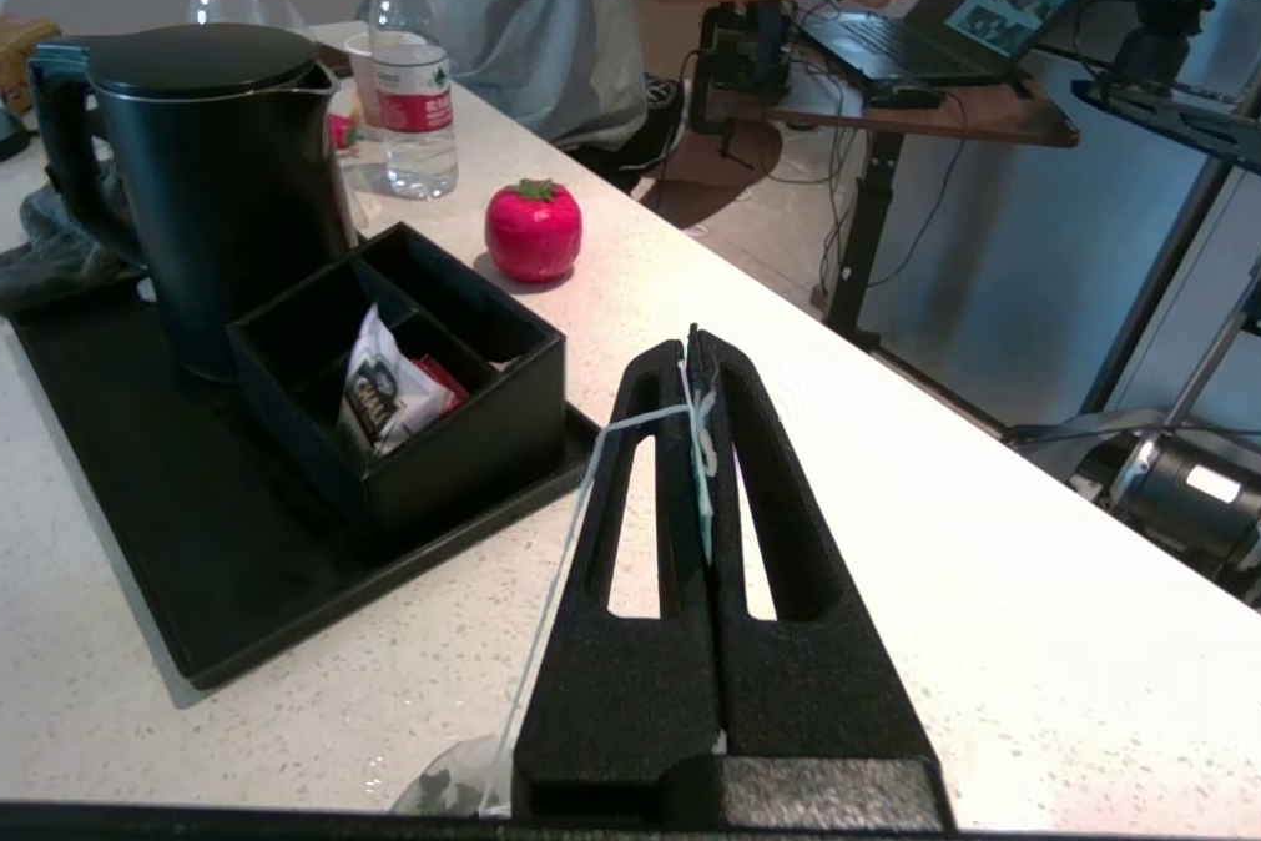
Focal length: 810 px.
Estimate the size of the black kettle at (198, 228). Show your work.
True span ≈ 21.0 cm
Opposite edges: (177, 26), (214, 379)
Apparent span = √((214 - 177)² + (379 - 26)²) = 355 px
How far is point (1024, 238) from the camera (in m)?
1.516
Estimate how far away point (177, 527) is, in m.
0.416
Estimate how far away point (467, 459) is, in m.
0.402
